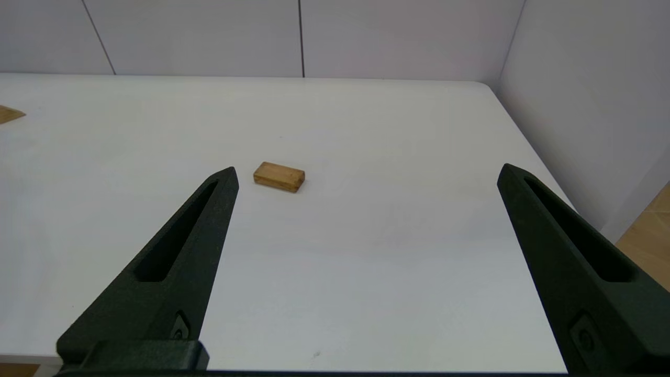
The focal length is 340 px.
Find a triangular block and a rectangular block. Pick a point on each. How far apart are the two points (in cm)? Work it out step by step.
Triangular block: pixel (9, 113), depth ≈ 55.3 cm
Rectangular block: pixel (279, 177), depth ≈ 39.8 cm
Gap in the image plane ≈ 48.4 cm
Depth gap = 55.3 − 39.8 = 15.5 cm
Straight-line distance = √(gap in the image plane² + depth gap²) = √(48.4² + 15.5²) = 50.8 cm
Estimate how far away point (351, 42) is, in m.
0.608
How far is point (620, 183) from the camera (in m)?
0.362
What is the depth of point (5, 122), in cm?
54.1
